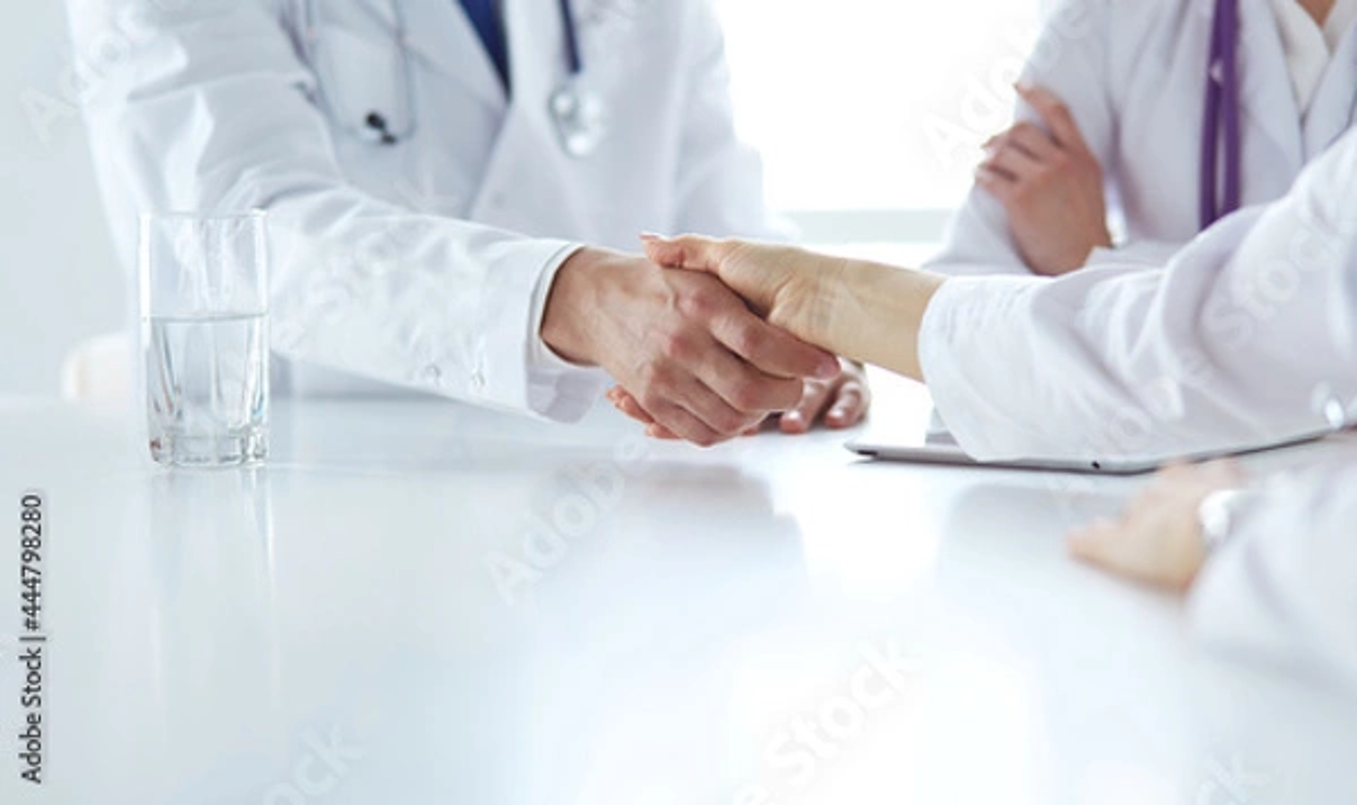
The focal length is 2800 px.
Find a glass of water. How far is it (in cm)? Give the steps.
Position in the image: (206, 338)
Endpoints: (202, 215), (211, 464)
Size in pixels = sqrt((211 - 202)^2 + (464 - 215)^2) = 249 px
Real size ≈ 12.7 cm
Distance from the camera = focal length * real size / size in pixels = 2800 * 12.7 / 249 = 142.8 cm
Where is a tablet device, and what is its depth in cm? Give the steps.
Position in the image: (951, 453)
Endpoints: (846, 444), (1326, 435)
Size in pixels = sqrt((1326 - 846)^2 + (444 - 435)^2) = 480 px
Real size ≈ 25.1 cm
Distance from the camera = focal length * real size / size in pixels = 2800 * 25.1 / 480 = 146.4 cm
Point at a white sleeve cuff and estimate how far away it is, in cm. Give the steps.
Position in the image: (550, 367)
Endpoints: (552, 256), (566, 421)
Size in pixels = sqrt((566 - 552)^2 + (421 - 256)^2) = 166 px
Real size ≈ 9.2 cm
Distance from the camera = focal length * real size / size in pixels = 2800 * 9.2 / 166 = 155.2 cm
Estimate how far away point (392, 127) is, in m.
1.749
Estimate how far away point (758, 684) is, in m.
1.076
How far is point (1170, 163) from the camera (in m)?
1.838
